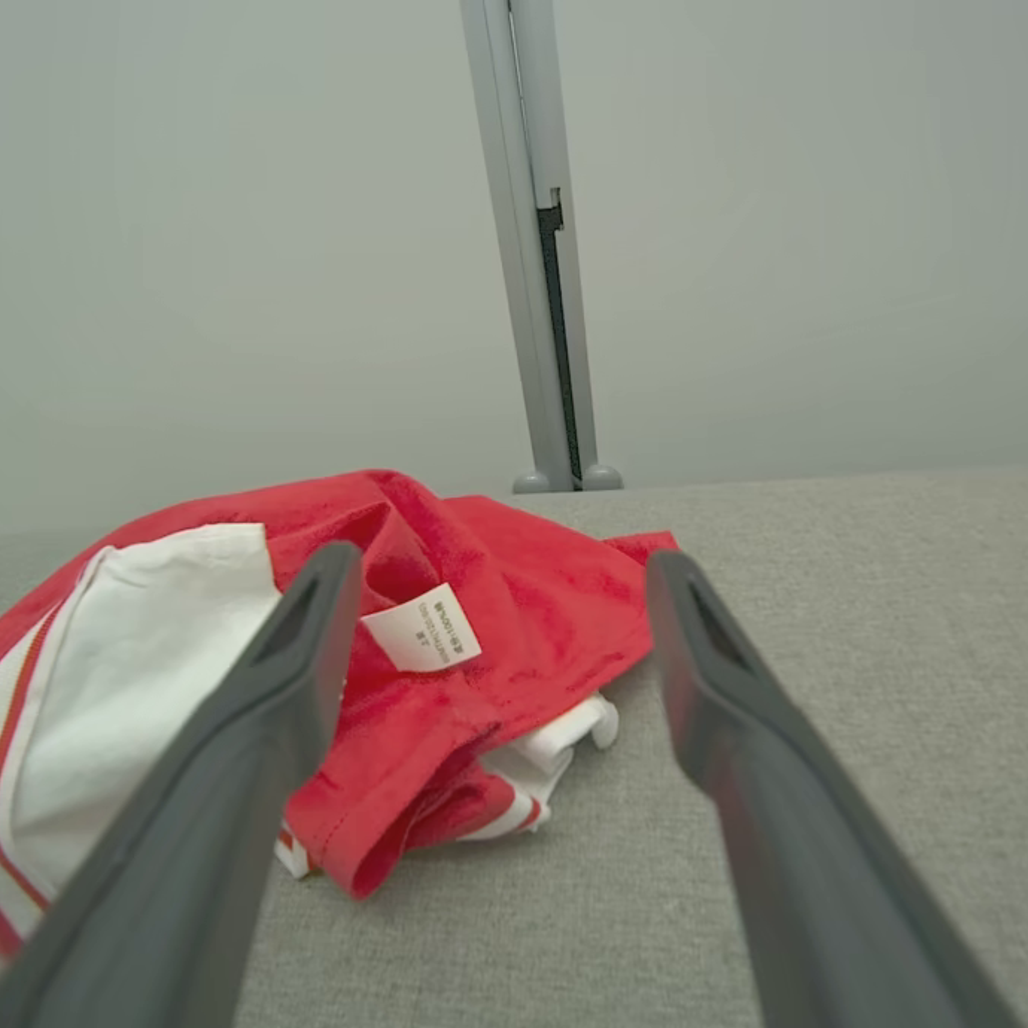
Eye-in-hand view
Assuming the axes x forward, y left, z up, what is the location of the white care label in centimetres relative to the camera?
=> (22.4, 2.6, -3.3)
